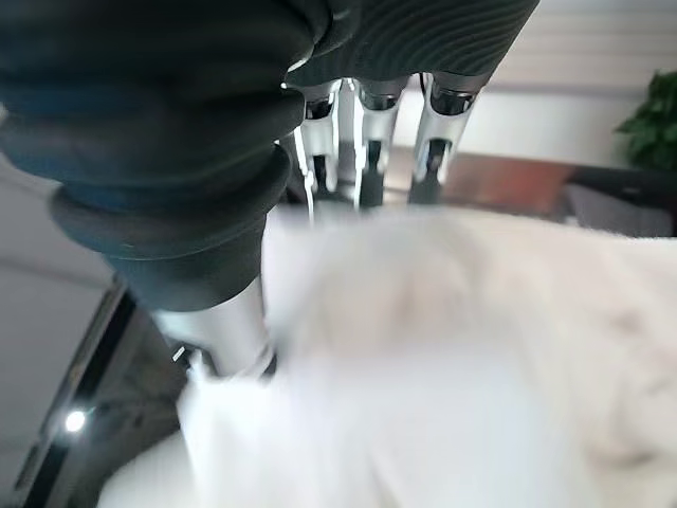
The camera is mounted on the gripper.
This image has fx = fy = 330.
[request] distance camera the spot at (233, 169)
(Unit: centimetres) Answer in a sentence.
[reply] From the lens, the spot at (233, 169) is about 6.0 centimetres away.
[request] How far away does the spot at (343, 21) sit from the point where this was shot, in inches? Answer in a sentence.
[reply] The spot at (343, 21) lies at roughly 2.7 inches from the camera.
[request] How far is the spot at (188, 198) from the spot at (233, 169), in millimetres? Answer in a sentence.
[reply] The vector from the spot at (188, 198) to the spot at (233, 169) has a length of 10 millimetres.
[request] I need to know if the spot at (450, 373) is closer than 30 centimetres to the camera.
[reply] yes
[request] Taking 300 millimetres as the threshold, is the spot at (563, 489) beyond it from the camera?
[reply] no
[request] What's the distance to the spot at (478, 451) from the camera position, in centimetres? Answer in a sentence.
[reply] The camera is separated from the spot at (478, 451) by 14.2 centimetres.
